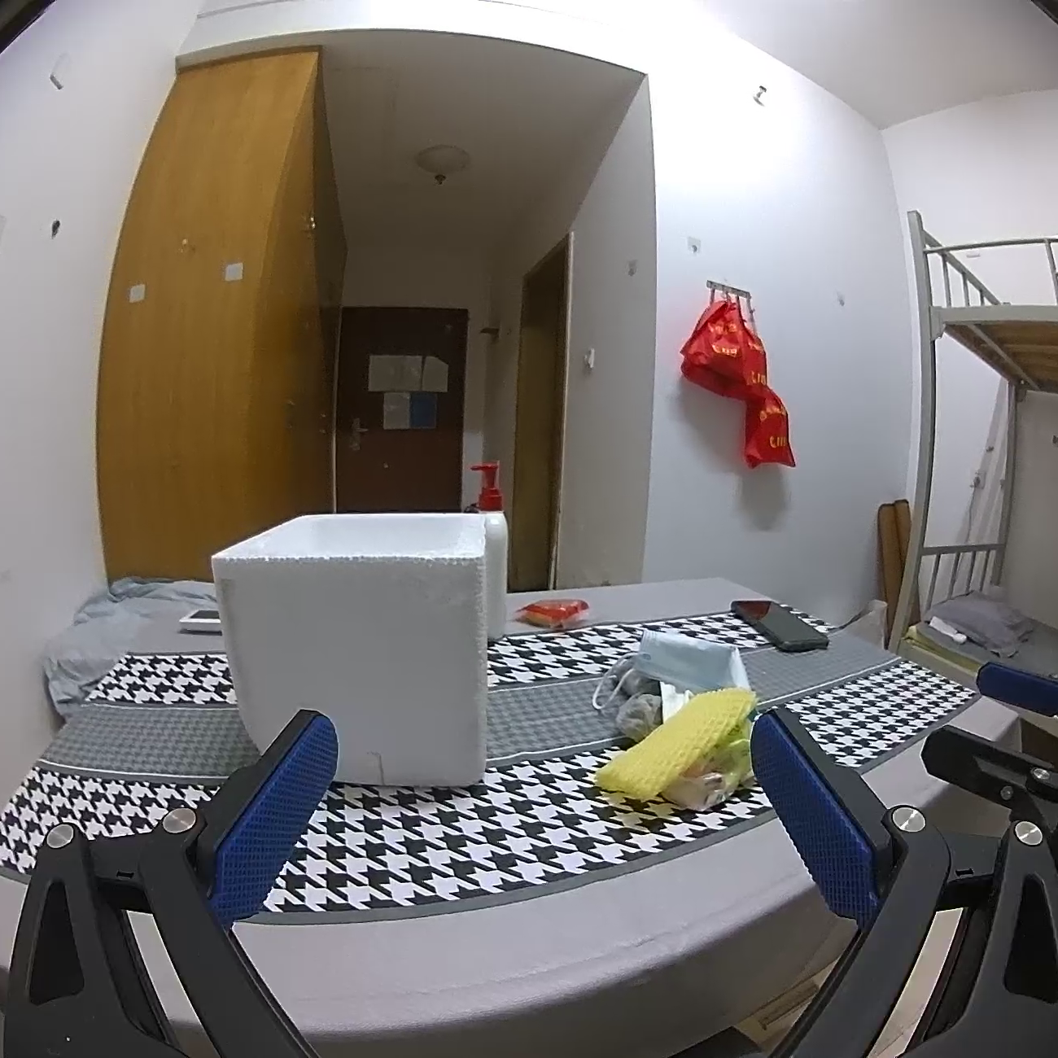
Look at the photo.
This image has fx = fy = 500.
### The blue face mask would end up on which side, right or left, if the picture were turned through 180°?
left

### Could the gripper sweep through the whole left half of the photo and hit the blue face mask?
no

